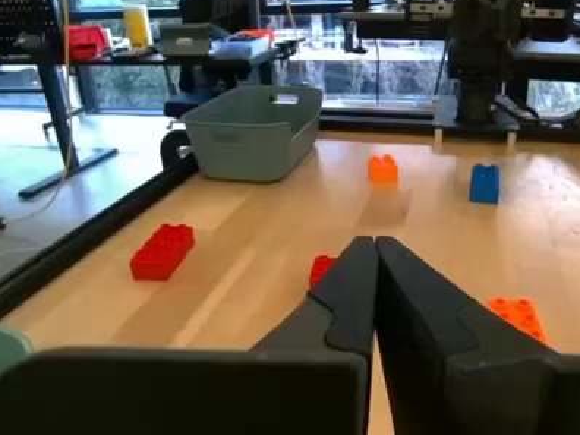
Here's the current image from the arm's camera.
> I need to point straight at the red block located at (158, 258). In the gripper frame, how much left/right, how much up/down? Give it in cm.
Left: 16.0 cm, down: 15.1 cm
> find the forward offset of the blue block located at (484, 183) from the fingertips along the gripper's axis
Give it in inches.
15.6 in
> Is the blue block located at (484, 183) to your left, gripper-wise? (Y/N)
N
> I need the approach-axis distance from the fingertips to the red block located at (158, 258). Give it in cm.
26.3 cm
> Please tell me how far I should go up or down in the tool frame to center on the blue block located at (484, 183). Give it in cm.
Down: 13.2 cm
